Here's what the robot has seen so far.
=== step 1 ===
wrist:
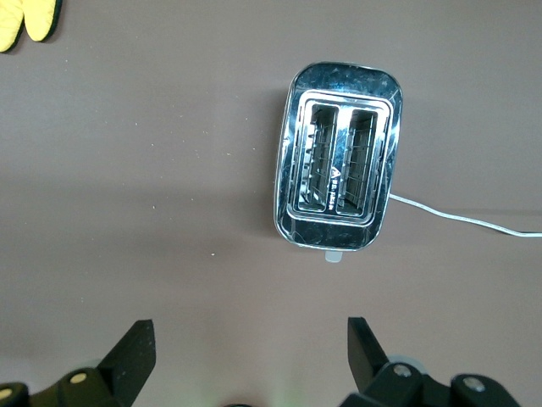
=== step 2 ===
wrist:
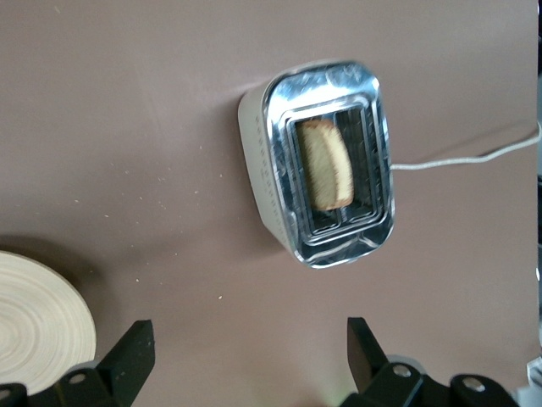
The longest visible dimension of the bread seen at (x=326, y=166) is 0.105 meters.
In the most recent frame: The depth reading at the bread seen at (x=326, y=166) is 0.364 meters.
